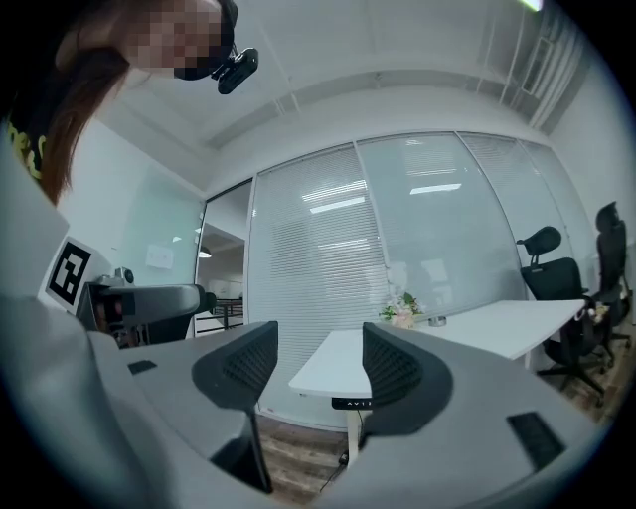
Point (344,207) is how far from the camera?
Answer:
Around 43.1 inches.
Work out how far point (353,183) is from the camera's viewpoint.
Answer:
Around 44.4 inches.
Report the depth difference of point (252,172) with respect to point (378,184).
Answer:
Around 17.6 inches.
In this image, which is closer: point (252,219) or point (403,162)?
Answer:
Point (403,162).
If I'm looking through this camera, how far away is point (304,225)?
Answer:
Around 45.3 inches.
